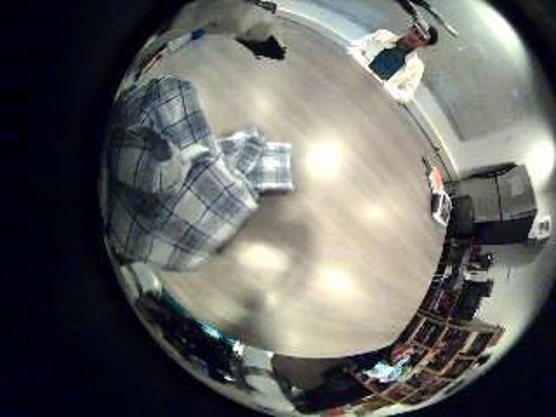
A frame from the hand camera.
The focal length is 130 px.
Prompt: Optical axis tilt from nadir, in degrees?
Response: 1

